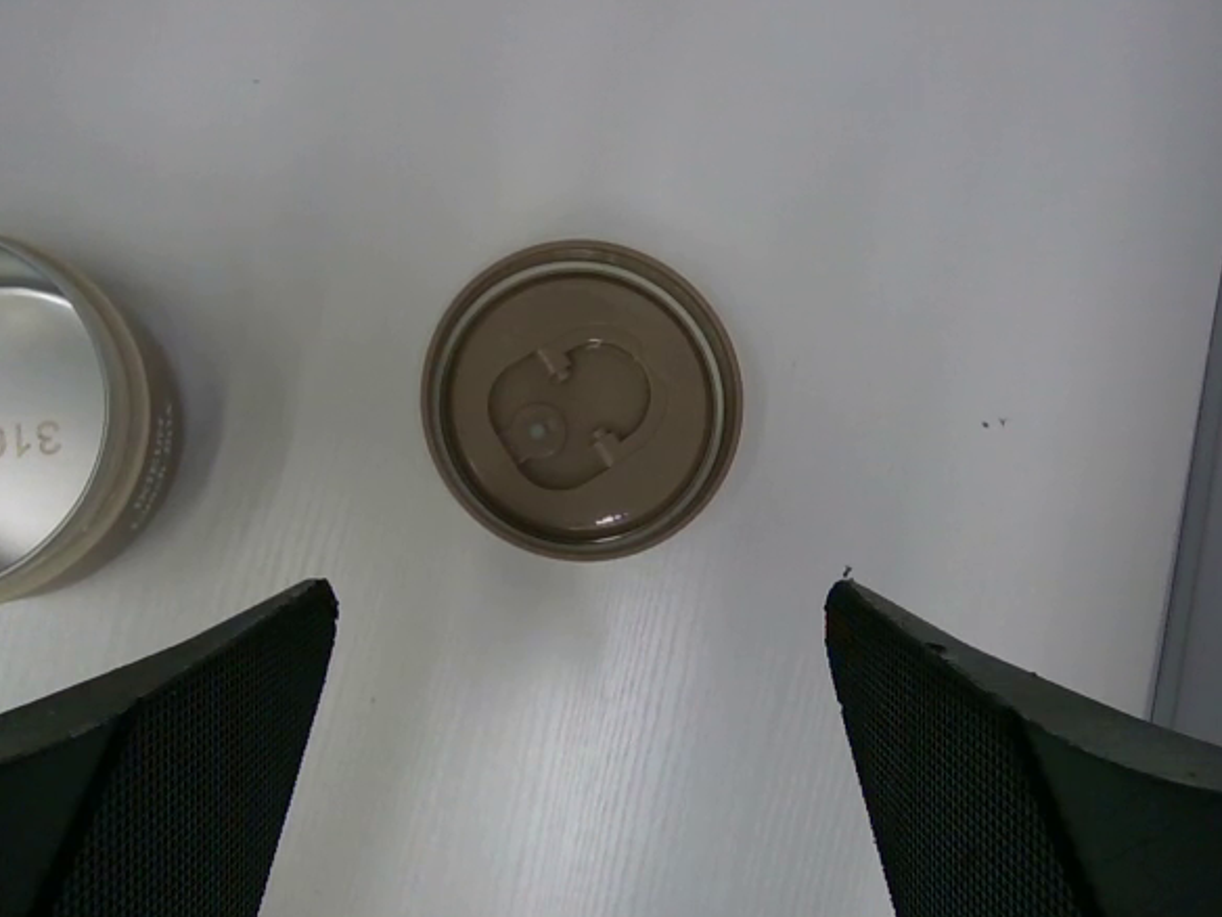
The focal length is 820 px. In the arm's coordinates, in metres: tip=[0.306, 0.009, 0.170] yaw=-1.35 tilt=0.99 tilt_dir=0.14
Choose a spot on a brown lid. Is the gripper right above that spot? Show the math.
Brown lid: at (578, 396)
Where the gripper would land: (521, 589)
Gap right in the picture ≈ 0.019 m
Gap up in the picture ≈ 0.070 m
Picture right, in the arm's axes = (cos(yaw), sin(yaw)) = (cos(-1.35), sin(-1.35)) = (0.219, -0.976)
Picture up, in the arm's axes = (-sin(yaw), cos(yaw)) = (0.976, 0.219)
Move = gap right × picture right + gap up × picture up = 0.019 × (0.219, -0.976) + 0.070 × (0.976, 0.219) = (0.072, -0.003) m
Goal = tip + move = (0.306, 0.009) + (0.072, -0.003) = (0.378, 0.006) m
Length of the move = √(0.072² + (-0.003)²) = 0.072 m
Lined up (within 0.02 m)? 0.072 ≥ 0.02, so no
